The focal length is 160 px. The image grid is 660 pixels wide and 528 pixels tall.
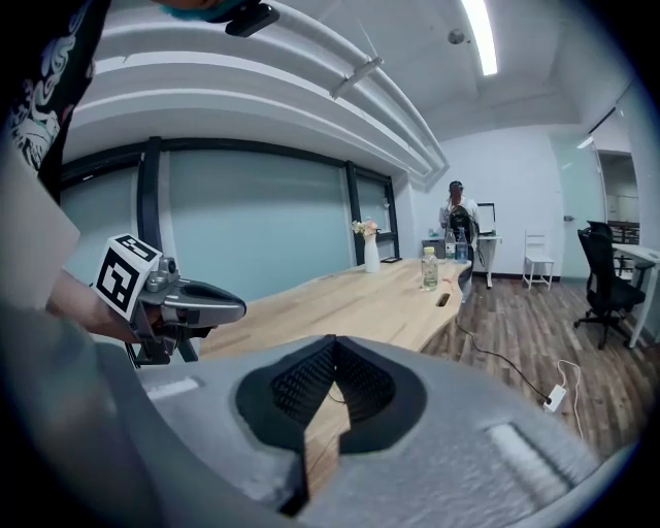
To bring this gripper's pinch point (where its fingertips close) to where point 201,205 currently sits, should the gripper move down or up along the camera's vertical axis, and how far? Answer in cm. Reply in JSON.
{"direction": "up", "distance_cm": 37.2}

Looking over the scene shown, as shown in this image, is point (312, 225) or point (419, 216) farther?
point (419, 216)

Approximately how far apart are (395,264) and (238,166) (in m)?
1.160

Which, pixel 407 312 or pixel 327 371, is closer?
pixel 327 371

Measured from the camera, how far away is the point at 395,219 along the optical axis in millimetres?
2006

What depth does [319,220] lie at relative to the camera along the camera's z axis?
4.251 feet

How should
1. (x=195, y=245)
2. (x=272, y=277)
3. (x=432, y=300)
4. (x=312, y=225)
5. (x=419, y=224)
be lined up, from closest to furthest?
(x=432, y=300), (x=195, y=245), (x=272, y=277), (x=312, y=225), (x=419, y=224)

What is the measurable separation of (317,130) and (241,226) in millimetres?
857

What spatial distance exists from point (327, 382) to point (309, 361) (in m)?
0.032

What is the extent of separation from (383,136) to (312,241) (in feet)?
4.103

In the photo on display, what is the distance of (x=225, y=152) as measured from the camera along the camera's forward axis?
2.471ft

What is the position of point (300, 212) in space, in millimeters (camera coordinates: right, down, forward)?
(-216, -376, 1169)

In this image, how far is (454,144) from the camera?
192.6 centimetres

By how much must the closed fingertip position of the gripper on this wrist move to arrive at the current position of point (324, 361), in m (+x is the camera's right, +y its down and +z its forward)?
(0.004, 0.009, -0.019)

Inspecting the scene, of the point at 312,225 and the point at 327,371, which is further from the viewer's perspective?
the point at 312,225

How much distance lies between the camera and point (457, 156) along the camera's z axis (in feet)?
6.421

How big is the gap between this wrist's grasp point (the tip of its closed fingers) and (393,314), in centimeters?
34.9

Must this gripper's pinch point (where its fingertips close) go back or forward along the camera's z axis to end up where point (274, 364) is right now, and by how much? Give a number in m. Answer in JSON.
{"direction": "back", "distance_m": 0.041}

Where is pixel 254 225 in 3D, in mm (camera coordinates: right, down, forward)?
(-480, -235, 943)

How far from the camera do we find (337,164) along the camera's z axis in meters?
1.363

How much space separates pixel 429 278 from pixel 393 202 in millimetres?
1822

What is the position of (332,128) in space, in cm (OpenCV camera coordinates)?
(2.9, -97.7, 94.4)

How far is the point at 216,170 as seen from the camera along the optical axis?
29.15 inches

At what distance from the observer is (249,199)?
0.900 m

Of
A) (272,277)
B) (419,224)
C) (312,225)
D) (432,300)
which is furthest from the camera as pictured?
(419,224)

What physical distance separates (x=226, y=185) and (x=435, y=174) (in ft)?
10.093

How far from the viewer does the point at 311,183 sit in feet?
3.982
